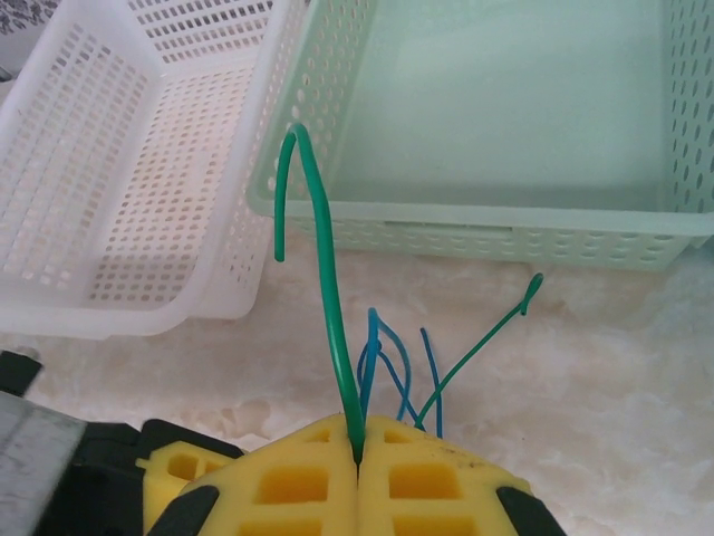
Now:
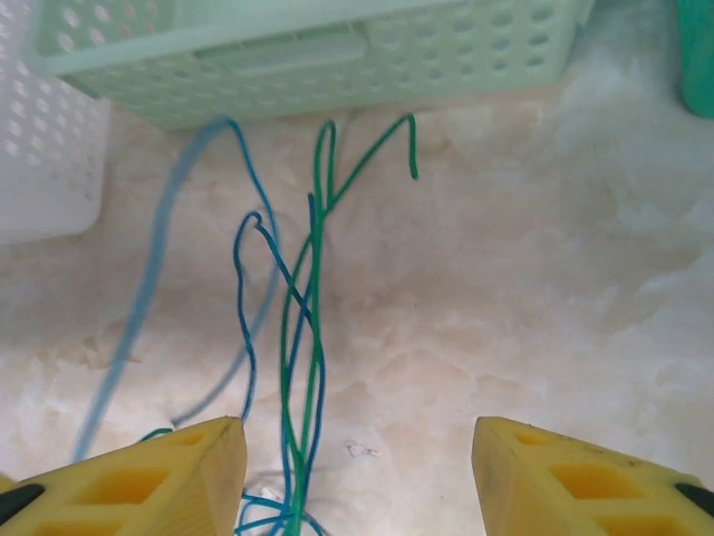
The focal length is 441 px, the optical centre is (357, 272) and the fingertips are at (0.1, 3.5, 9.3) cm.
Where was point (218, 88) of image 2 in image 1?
[381, 234]
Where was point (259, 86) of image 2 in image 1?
[415, 236]
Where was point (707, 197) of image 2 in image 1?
out of view
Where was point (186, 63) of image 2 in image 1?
[374, 226]
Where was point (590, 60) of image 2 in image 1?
[693, 257]
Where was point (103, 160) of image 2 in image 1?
[263, 262]
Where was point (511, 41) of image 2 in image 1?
[632, 246]
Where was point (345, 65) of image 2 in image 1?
[491, 238]
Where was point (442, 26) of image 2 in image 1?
[580, 232]
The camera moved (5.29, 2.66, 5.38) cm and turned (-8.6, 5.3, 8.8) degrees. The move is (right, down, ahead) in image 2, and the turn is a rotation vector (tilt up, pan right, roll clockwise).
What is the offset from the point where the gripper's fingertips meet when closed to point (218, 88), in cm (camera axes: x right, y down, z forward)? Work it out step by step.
Same point in image 1: (381, 234)
Lens distortion: small
With the camera's turn undone = (381, 234) rotated by (8.6, -5.3, -8.8) degrees = (329, 166)
Parallax in x = 329 − 218 = 111 px
Pixels from centre = 329 − 357 = -28 px
Depth = (focal length × move right − pixels from centre × move ahead) ÷ parallax = (441 × 5.29 − (-28) × 5.38) ÷ 111 = (2332.89 − (-150.64)) ÷ 111 = 2483.53 ÷ 111 = 22.4 cm
Right of the camera = (x − centre x) × depth ÷ focal length = (218 − 357) × 22.4 ÷ 441 = -7.1 cm
Down from the camera = (y − centre y) × depth ÷ focal length = (88 − 272) × 22.4 ÷ 441 = -9.3 cm
From the fingertips = (right, down, depth) − fingertips = (-7.1, -9.3, 22.4) − (0.1, 3.5, 9.3) = (-7.2, -12.8, 13.1) cm
Would closing now pinch that exact spot? no
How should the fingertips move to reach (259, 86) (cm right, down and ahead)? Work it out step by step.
Same point in image 1: (415, 236)
Lens distortion: small
With the camera's turn undone = (415, 236) rotated by (8.6, -5.3, -8.8) degrees = (363, 163)
Parallax in x = 363 − 259 = 104 px
Pixels from centre = 363 − 357 = 6 px
Depth = (focal length × move right − pixels from centre × move ahead) ÷ parallax = (441 × 5.29 − 6 × 5.38) ÷ 104 = (2332.89 − 32.28) ÷ 104 = 2300.61 ÷ 104 = 22.1 cm
Right of the camera = (x − centre x) × depth ÷ focal length = (259 − 357) × 22.1 ÷ 441 = -4.9 cm
Down from the camera = (y − centre y) × depth ÷ focal length = (86 − 272) × 22.1 ÷ 441 = -9.3 cm
From the fingertips = (right, down, depth) − fingertips = (-4.9, -9.3, 22.1) − (0.1, 3.5, 9.3) = (-5.0, -12.8, 12.8) cm
Would closing now pinch that exact spot? no
